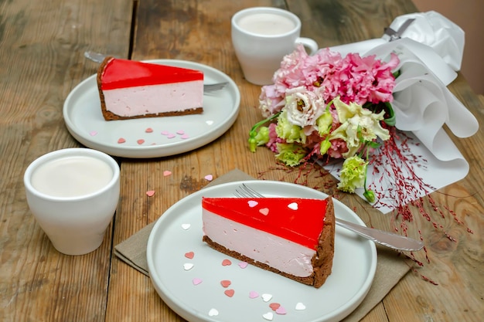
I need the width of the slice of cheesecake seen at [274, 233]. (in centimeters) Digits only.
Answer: 6.6
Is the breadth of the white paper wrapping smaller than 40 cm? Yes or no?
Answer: yes
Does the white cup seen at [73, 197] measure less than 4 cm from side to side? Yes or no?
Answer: no
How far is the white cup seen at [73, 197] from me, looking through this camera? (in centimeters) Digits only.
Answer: 81.8
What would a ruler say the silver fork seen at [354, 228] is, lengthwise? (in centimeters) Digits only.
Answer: 18.0
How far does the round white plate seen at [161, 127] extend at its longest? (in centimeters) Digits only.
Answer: 19.0
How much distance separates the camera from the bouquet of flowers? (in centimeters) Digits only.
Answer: 97.1
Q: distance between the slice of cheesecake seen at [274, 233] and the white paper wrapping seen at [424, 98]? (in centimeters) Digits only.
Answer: 28.2
